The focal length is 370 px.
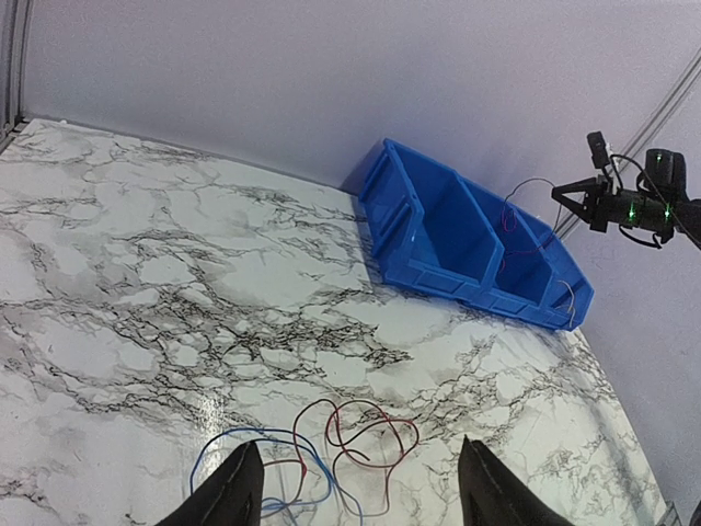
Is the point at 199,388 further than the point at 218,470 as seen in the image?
Yes

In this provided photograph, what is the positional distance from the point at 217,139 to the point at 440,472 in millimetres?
544

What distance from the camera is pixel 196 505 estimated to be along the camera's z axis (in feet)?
0.198

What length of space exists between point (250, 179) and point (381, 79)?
0.249 meters

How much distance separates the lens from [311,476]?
27.4cm

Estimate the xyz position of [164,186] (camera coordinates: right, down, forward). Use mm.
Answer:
(-244, -106, 418)

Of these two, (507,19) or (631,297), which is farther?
(631,297)

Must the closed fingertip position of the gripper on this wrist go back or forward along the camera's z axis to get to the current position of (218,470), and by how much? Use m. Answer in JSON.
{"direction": "back", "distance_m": 0.019}

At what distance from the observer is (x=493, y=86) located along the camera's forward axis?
552mm

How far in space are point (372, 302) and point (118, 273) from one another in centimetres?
29.7

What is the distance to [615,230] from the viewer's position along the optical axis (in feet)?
2.486

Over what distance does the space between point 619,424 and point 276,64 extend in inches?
34.55

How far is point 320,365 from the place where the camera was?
1.178ft

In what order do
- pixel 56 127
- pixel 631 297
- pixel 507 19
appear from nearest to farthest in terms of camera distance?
pixel 56 127
pixel 507 19
pixel 631 297

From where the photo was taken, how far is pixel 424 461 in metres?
0.333

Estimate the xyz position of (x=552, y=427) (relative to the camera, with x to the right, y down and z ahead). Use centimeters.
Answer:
(28.8, 23.3, 46.1)

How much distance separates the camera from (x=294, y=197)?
1.769 ft

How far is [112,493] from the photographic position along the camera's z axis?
186 millimetres

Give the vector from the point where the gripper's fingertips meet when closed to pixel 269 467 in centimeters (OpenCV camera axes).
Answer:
(-7.1, 10.5, 17.0)

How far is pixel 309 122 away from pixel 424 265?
286 mm

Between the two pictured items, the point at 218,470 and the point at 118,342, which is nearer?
the point at 218,470

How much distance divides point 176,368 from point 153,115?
396mm

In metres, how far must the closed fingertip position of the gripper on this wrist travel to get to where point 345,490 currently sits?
0.228

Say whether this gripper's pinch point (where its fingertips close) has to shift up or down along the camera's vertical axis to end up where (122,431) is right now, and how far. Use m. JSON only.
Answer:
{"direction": "down", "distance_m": 0.067}

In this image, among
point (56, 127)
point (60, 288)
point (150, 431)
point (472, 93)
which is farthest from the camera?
point (472, 93)

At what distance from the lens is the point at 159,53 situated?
40.0 centimetres

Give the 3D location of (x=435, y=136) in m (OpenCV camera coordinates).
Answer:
(0.136, -0.234, 0.609)
